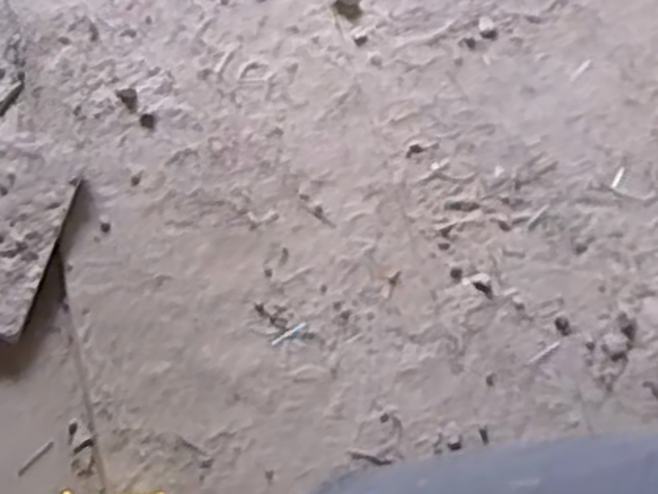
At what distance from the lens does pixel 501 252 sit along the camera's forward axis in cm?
81.7

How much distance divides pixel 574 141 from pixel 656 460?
0.42m

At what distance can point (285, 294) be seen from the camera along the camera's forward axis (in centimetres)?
75.8

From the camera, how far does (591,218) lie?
85.2 cm

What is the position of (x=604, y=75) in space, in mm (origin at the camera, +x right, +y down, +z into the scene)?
(250, -163, 902)

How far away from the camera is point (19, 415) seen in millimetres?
687

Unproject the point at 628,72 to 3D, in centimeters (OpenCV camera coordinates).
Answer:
(27.2, -16.5, 90.7)

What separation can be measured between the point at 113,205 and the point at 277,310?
0.16 metres

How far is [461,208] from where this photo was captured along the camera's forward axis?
82.4cm

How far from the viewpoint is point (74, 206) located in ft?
2.41

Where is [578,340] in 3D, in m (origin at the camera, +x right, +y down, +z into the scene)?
(0.197, 0.073, 0.805)

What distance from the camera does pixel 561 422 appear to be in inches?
30.51

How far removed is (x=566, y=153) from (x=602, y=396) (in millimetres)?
215

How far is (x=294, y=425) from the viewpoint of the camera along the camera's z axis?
71.9cm

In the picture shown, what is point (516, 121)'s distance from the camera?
34.23 inches

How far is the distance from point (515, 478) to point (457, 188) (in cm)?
34.9

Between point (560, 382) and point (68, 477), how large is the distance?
39.3 cm
